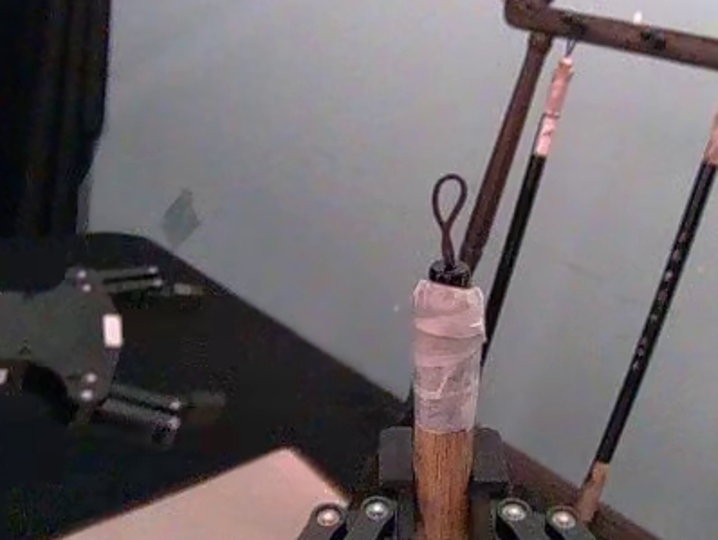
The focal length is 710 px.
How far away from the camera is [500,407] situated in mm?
587

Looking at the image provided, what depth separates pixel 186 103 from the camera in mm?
828

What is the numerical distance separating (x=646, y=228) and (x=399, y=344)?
0.821ft

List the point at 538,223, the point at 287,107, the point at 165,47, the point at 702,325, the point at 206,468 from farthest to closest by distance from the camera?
the point at 165,47 → the point at 287,107 → the point at 538,223 → the point at 206,468 → the point at 702,325

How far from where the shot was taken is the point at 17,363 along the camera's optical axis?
0.343m

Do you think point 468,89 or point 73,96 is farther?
point 73,96

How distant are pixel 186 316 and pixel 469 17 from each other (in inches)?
15.52

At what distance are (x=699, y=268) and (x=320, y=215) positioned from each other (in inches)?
14.20

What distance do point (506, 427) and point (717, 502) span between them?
0.544 feet

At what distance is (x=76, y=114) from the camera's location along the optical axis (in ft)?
3.044

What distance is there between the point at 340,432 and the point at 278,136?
31.4cm

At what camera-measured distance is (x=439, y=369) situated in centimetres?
13.7

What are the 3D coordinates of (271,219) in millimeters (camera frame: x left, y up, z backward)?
(91, 54, -751)

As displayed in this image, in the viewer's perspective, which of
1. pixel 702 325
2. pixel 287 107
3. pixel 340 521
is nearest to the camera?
pixel 340 521

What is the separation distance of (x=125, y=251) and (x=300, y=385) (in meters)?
0.327

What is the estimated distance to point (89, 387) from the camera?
1.137 feet

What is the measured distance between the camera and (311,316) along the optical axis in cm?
72.4

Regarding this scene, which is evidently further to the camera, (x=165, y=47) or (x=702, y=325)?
(x=165, y=47)

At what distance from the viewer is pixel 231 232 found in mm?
796

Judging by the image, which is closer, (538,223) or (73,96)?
(538,223)

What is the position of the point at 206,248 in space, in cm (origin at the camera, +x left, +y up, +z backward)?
(17.4, 2.6, -82.9)

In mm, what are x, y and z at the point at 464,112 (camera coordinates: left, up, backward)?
(-88, 130, -579)

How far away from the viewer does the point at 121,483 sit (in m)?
0.482
